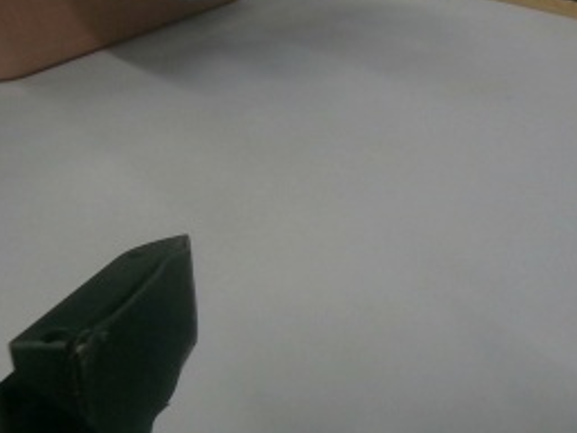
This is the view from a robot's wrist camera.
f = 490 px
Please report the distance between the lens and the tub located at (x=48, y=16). Looks like 38.8 cm.
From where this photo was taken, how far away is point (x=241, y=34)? Looks like 42.5 cm.
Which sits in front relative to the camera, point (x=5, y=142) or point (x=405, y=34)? point (x=5, y=142)
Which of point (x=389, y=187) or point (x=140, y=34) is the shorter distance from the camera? Point (x=389, y=187), I think.
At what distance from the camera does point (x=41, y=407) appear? Approximately 6.4 cm.
